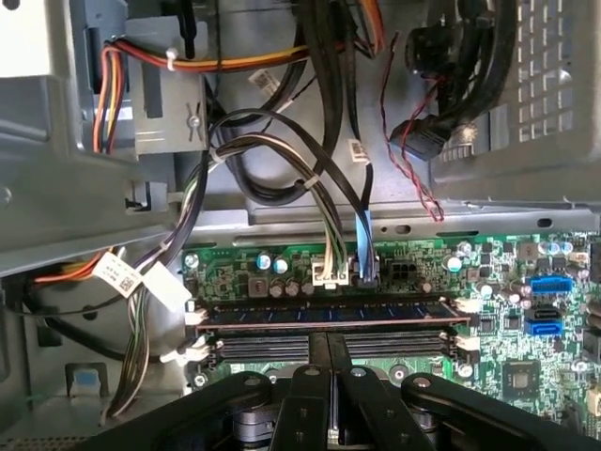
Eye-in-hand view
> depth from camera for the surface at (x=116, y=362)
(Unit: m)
0.233 m
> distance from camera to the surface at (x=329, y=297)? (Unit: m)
0.214 m
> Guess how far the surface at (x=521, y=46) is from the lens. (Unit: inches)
4.7 in
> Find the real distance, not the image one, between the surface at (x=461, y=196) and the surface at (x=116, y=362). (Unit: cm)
22.5 cm
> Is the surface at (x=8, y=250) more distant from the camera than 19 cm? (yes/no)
No
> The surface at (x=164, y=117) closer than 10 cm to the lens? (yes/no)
No
